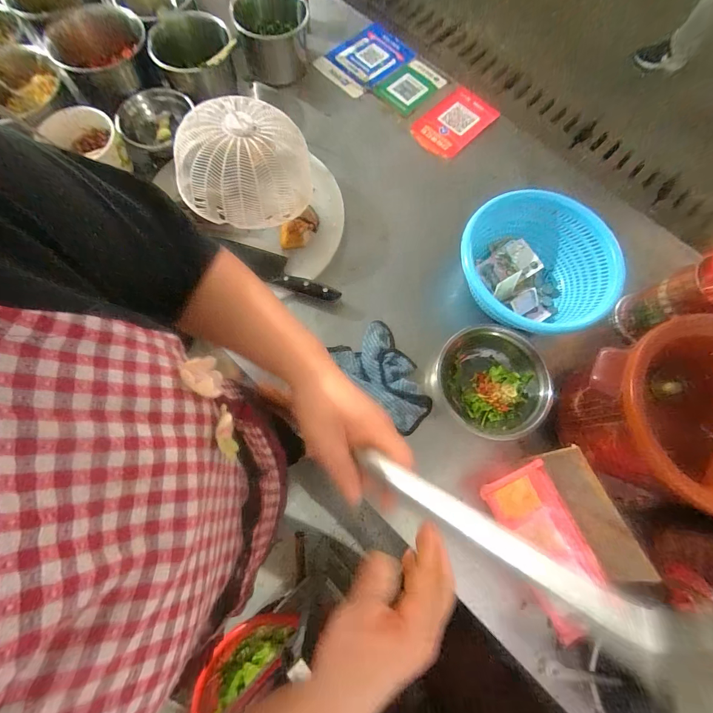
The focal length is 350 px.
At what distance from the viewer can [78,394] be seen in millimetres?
176

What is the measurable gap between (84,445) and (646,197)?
2.789m

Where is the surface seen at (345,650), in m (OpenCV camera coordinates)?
(-0.008, 0.204, 0.248)

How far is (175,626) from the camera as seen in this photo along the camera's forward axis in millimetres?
199

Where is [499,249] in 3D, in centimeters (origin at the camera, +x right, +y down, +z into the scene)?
(27.2, -20.5, 67.0)

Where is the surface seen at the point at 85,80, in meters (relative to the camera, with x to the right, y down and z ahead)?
(-0.548, -0.558, 0.690)

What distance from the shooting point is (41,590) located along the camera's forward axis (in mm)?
144

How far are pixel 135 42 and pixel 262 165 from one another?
47.3cm

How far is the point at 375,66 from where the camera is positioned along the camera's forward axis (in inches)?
32.95

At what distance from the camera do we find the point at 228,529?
273 mm

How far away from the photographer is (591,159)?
2055mm

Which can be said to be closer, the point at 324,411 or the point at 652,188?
the point at 324,411

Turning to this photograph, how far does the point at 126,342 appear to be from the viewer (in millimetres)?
207

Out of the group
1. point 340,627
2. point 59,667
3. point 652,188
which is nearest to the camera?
point 59,667

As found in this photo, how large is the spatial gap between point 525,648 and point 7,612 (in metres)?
0.644

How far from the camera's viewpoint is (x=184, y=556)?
19.9 cm

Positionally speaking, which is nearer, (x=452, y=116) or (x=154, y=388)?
(x=154, y=388)

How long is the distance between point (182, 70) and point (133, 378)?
78.4cm

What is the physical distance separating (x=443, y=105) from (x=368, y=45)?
26.7 cm

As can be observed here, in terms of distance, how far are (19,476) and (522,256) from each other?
0.733 m

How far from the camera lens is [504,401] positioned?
0.597 m

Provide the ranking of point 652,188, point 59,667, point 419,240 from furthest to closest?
point 652,188
point 419,240
point 59,667

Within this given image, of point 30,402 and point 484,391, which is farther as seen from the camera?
point 484,391
